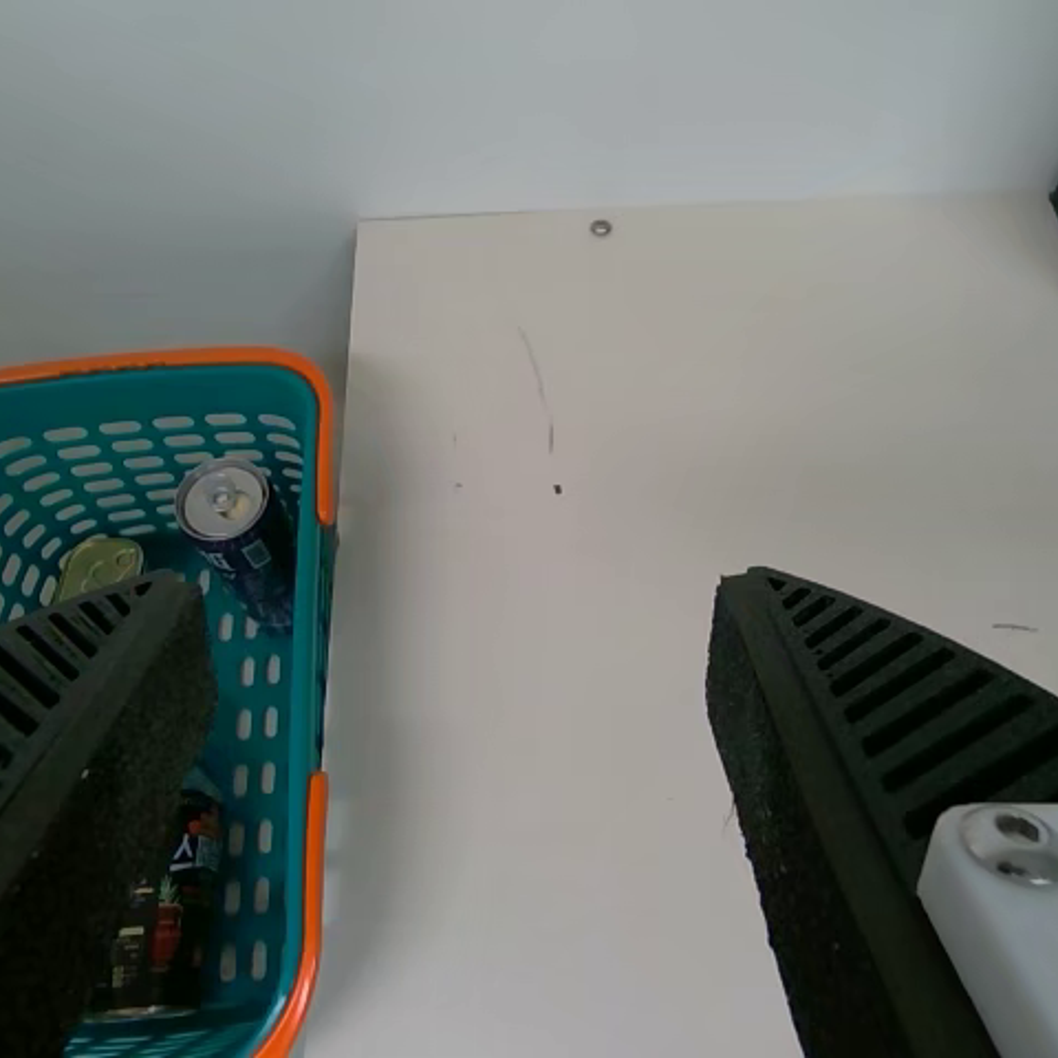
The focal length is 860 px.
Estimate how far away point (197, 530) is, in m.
0.483
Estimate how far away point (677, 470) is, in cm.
50.4
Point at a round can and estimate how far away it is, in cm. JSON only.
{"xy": [232, 512], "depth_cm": 48.7}
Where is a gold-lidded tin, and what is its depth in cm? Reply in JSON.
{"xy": [100, 563], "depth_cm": 59.0}
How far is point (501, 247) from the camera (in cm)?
58.5
